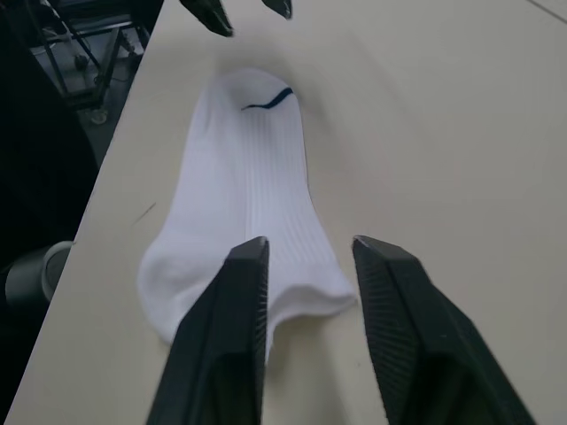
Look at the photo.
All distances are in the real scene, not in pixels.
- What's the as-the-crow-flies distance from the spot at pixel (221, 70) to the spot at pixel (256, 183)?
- 15.3 centimetres
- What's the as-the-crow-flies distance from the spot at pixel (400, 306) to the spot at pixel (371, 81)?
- 23.9 centimetres
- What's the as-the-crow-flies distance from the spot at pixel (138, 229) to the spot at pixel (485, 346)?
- 18.7 centimetres
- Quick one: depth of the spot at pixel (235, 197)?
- 20.8 centimetres
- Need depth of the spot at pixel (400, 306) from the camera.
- 6.6 centimetres
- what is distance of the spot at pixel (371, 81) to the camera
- 26.9 centimetres
